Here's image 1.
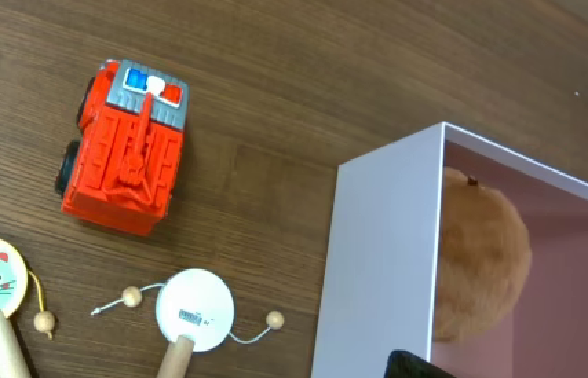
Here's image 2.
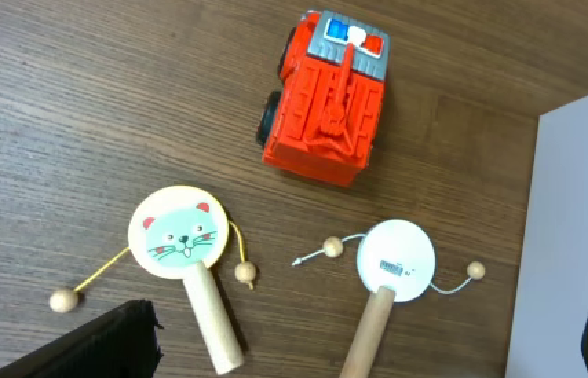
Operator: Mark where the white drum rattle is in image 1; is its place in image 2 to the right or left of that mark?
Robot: Right.
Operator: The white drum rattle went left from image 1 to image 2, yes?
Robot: No.
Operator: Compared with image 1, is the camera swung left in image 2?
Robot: Yes.
